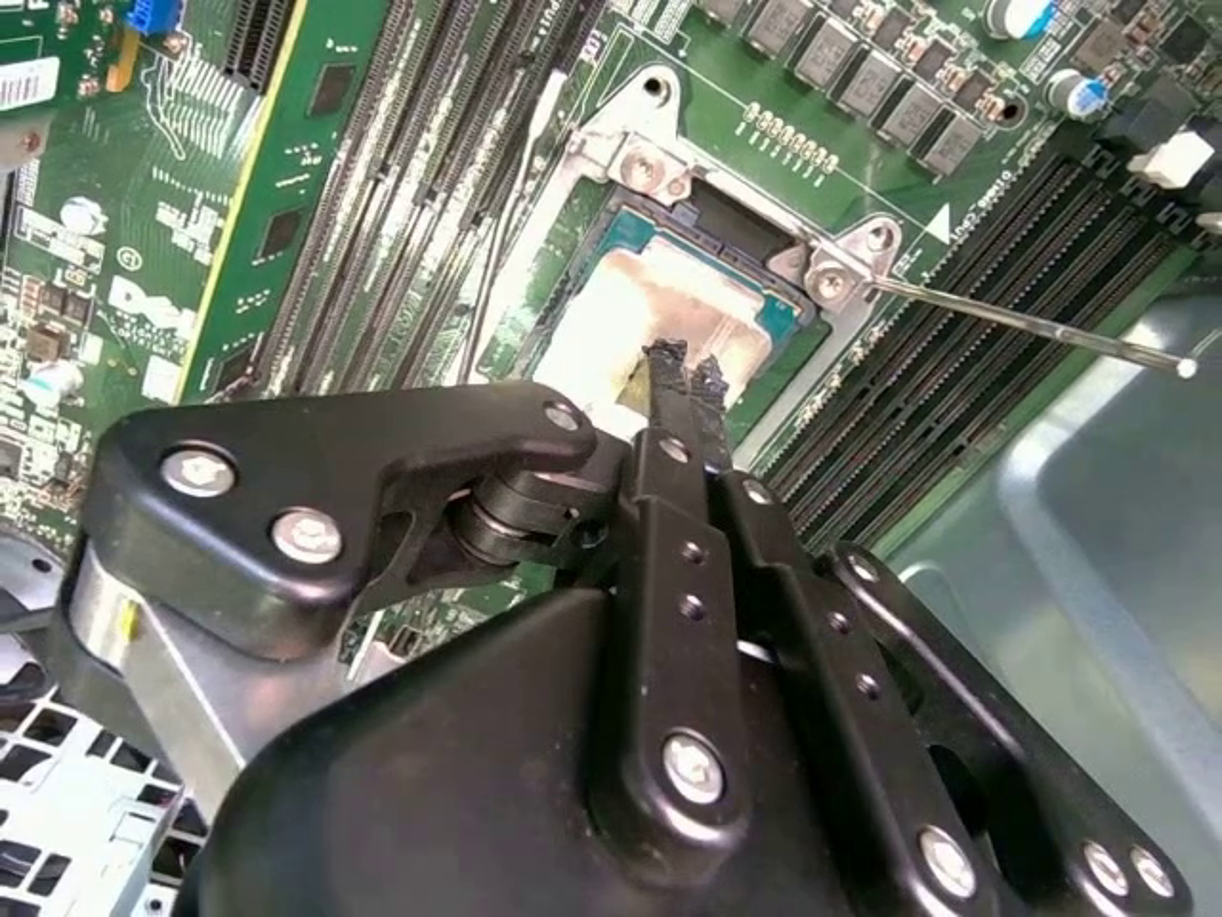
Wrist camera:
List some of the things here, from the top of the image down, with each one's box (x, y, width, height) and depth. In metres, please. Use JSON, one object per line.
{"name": "green motherboard", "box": [0, 0, 1222, 554], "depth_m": 0.158}
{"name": "silver capacitor", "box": [1046, 69, 63, 51], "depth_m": 0.136}
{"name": "white plastic connector", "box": [1128, 130, 86, 59], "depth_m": 0.134}
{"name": "silver capacitor", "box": [19, 359, 65, 50], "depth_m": 0.175}

